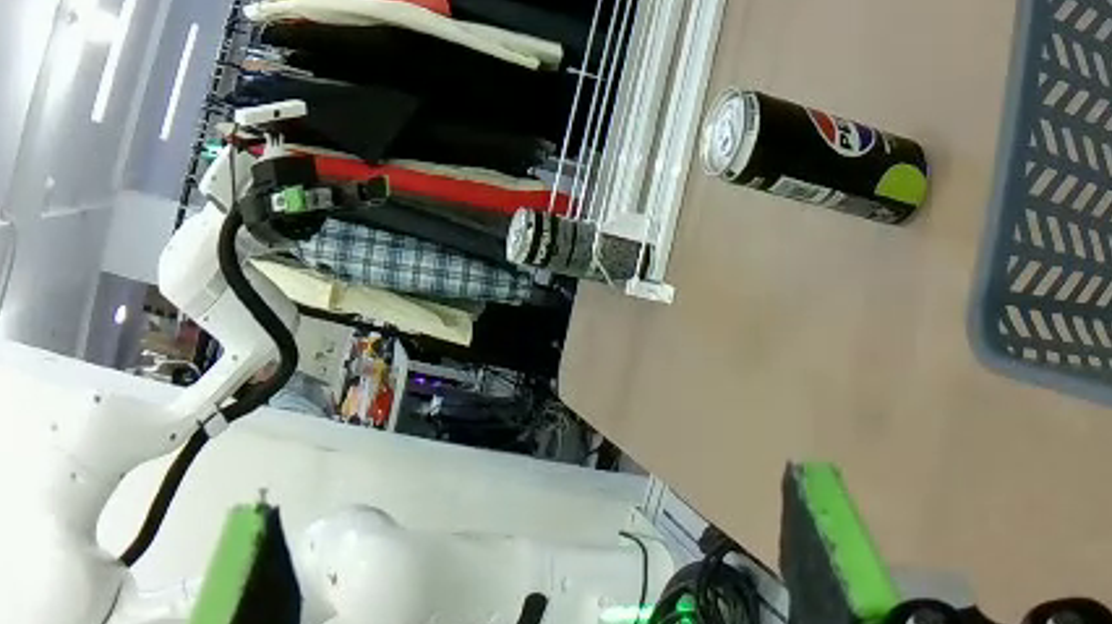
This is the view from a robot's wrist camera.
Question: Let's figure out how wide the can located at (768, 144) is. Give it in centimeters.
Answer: About 5.2 cm across.

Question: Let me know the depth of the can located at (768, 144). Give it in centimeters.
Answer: Estimated at 52.0 cm.

